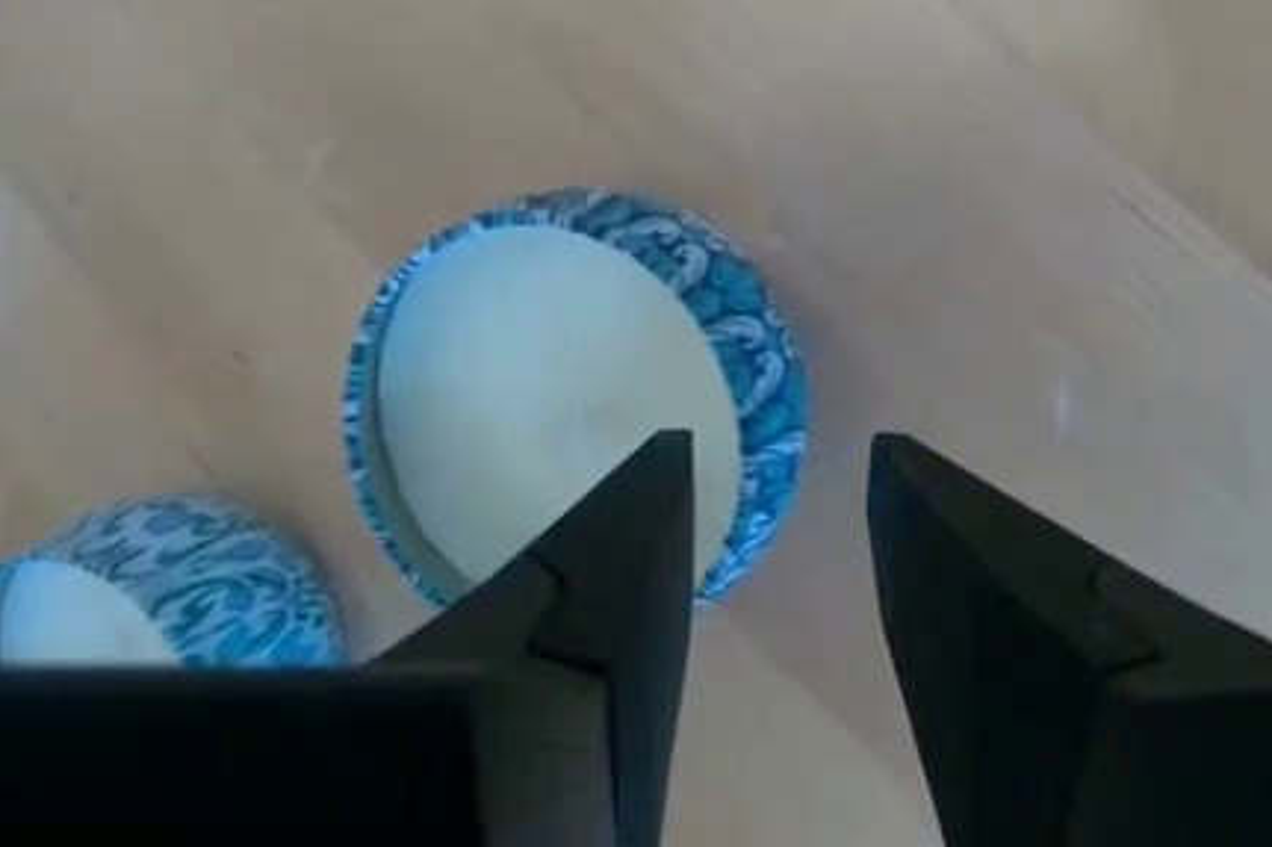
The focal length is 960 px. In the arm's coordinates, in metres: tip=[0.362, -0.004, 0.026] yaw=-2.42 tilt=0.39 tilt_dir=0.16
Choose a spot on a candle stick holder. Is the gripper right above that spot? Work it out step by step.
Candle stick holder: at (535, 388)
Where the gripper would land: (820, 442)
Error right in the picture: about -0.037 m
Error up in the picture: about 0.005 m
Picture right, in the arm's axes = (cos(yaw), sin(yaw)) = (cos(-2.42), sin(-2.42)) = (-0.751, -0.661)
Picture up, in the arm's axes = (-sin(yaw), cos(yaw)) = (0.661, -0.751)
Move = error right * picture right + error up * picture up = -0.037 * (-0.751, -0.661) + 0.005 * (0.661, -0.751) = (0.031, 0.021) m
New position = tip + move = (0.362, -0.004) + (0.031, 0.021) = (0.393, 0.017) m
Distance to move = sqrt(0.031^2 + 0.021^2) = 0.037 m
Lined up (within 0.02 m)? 0.037 >= 0.02, so no
